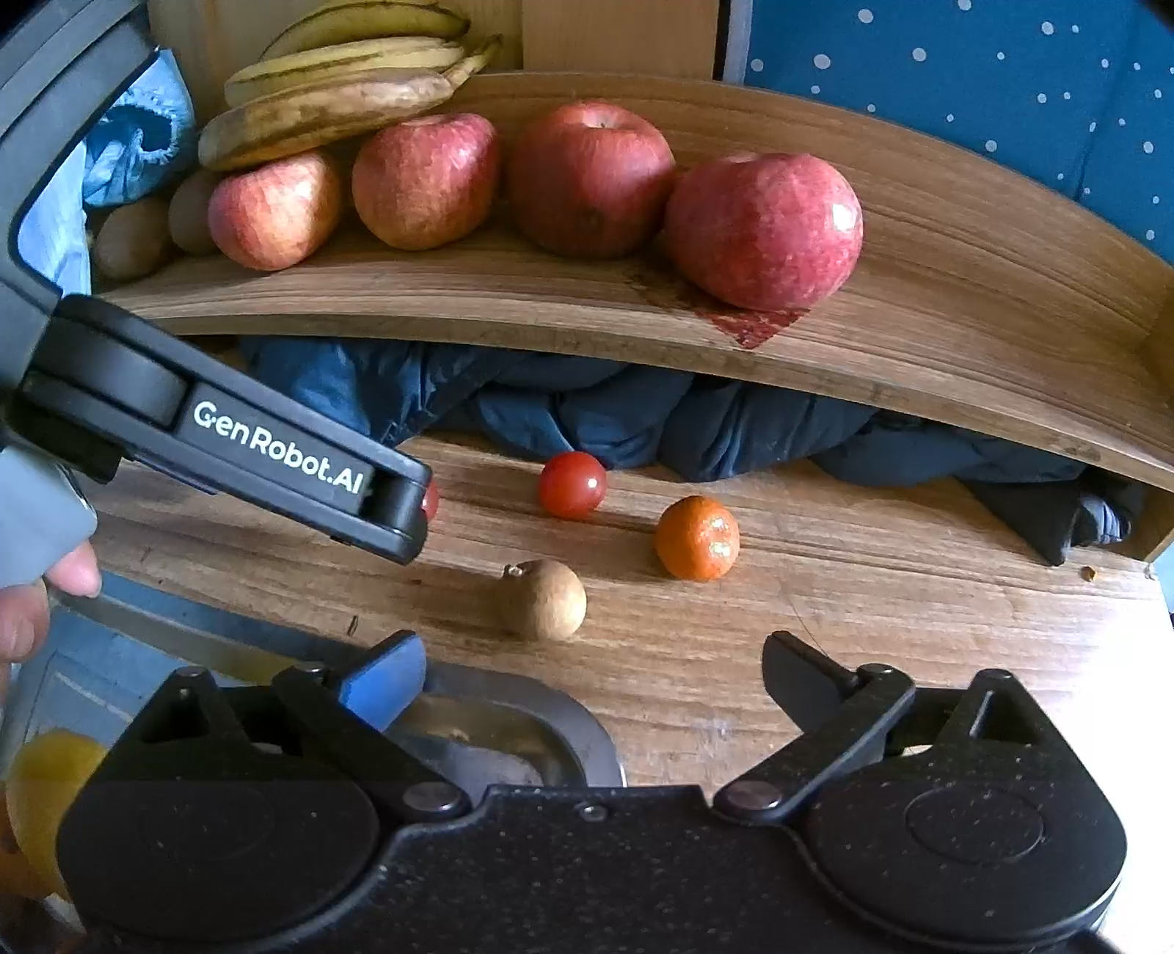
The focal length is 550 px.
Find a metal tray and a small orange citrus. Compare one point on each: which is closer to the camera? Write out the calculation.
Metal tray: pixel (529, 727), depth ~ 15.4 cm
Small orange citrus: pixel (698, 538), depth ~ 18.3 cm
Compare the depths: 15.4 < 18.3
Answer: metal tray
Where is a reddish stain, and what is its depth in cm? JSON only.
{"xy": [756, 323], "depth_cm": 18.3}
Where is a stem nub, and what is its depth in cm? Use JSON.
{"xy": [513, 570], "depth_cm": 17.1}
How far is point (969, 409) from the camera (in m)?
0.17
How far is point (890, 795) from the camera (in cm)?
5.1
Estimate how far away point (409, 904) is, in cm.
3.9
